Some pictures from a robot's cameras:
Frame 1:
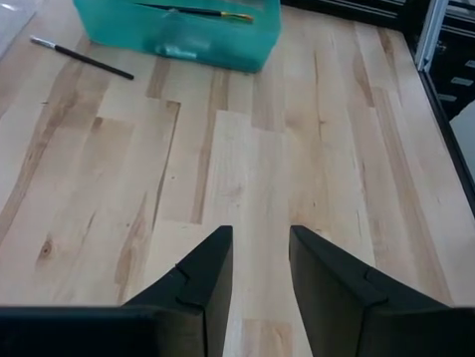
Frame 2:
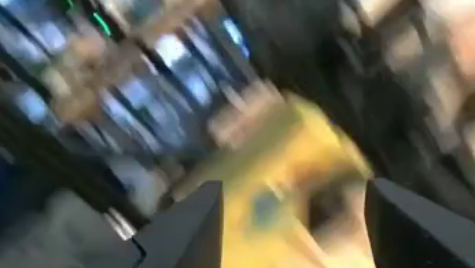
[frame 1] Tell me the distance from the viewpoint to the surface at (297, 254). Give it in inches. 3.8
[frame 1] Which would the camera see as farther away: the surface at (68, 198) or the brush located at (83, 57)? brush located at (83, 57)
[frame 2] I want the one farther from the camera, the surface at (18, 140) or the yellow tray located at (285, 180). yellow tray located at (285, 180)
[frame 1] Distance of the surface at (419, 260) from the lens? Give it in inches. 13.2
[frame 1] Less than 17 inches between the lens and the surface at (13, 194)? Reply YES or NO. YES
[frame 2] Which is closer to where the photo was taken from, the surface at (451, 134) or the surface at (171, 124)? surface at (451, 134)
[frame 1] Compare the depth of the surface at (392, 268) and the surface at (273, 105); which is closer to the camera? surface at (392, 268)
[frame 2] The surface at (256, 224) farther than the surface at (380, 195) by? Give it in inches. 23.3
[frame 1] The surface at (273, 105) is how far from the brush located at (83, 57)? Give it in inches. 9.6
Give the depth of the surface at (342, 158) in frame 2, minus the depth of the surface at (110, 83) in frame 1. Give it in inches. 11.4
